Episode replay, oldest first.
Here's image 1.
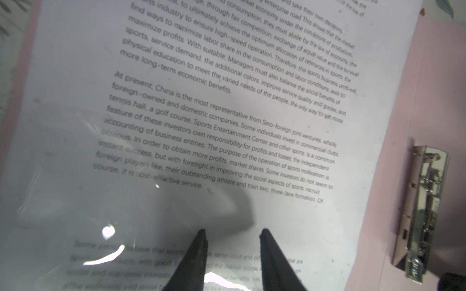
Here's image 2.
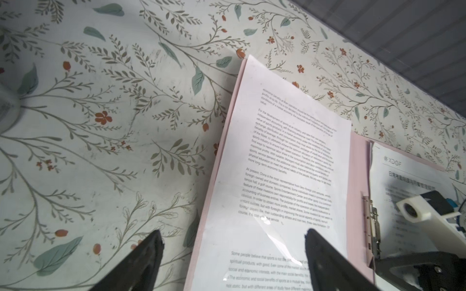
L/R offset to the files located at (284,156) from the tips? right 0.074 m
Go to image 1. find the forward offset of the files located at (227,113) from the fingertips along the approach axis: around 0.033 m
